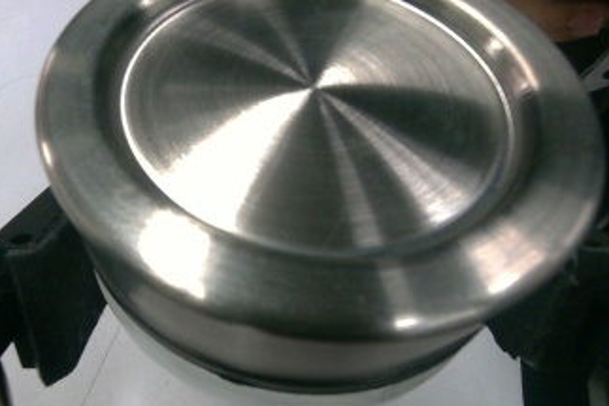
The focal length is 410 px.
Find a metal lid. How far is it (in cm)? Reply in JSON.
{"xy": [323, 159], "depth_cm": 6.6}
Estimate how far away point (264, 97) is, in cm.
7.1
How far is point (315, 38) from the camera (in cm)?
7.6
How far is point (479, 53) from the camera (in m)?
0.078
